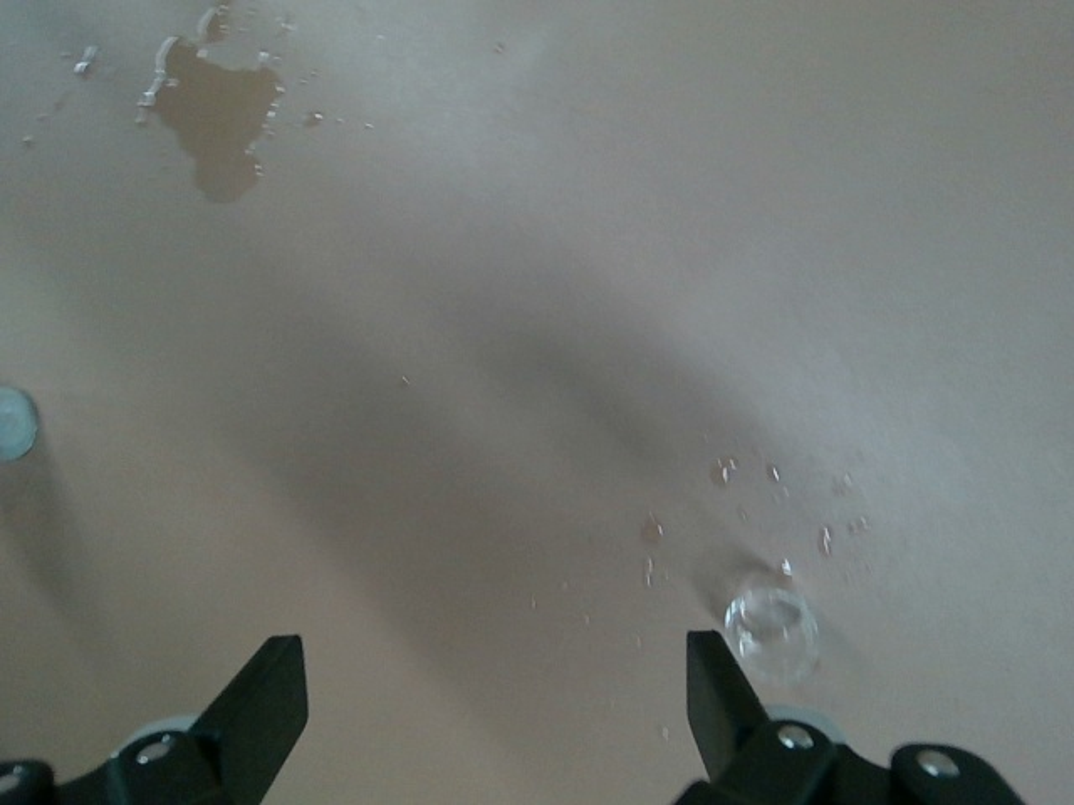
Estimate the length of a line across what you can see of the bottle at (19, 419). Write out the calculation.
Physical span ≈ 6.4 cm
Opposite edges: (19, 391), (19, 457)
Span in the image = 457 − 391 = 66 px
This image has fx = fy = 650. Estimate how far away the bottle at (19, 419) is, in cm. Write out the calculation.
Distance = focal length × physical span ÷ span in the image = 650 × 6.4 ÷ 66 = 63.0 cm
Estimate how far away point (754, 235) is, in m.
0.421
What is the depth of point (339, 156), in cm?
52.4
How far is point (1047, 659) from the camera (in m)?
0.367
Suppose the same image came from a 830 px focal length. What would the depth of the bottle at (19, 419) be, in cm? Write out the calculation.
Distance = focal length × physical span ÷ span in the image = 830 × 6.4 ÷ 66 = 80.5 cm
